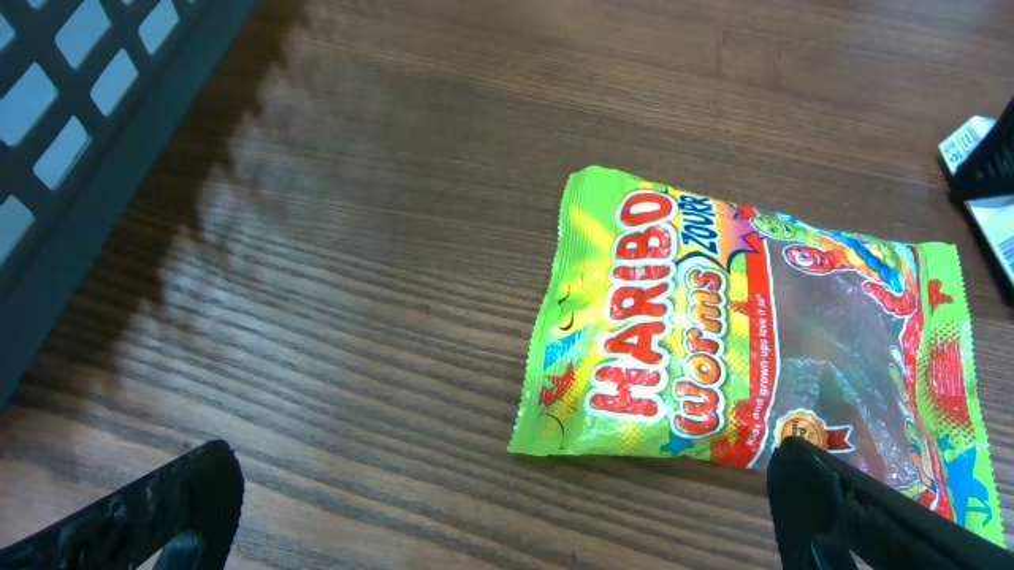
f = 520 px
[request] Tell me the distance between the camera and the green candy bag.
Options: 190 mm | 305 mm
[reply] 190 mm
